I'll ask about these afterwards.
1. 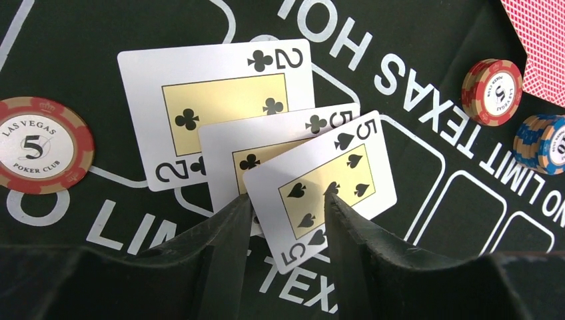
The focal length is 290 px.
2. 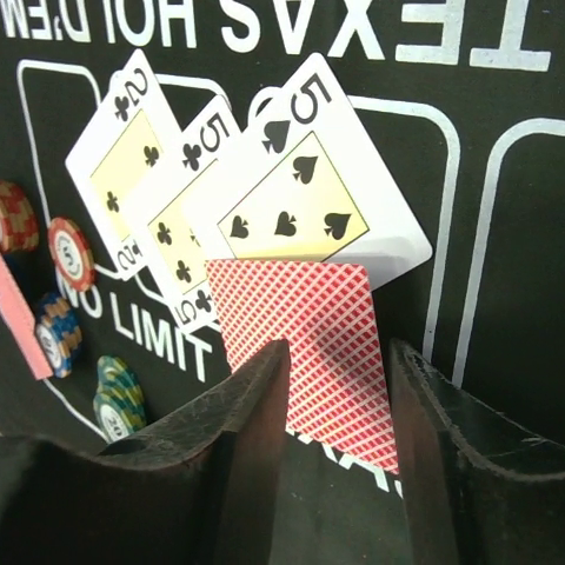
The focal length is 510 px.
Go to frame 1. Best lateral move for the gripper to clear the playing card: right.
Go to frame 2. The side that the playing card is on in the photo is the left.
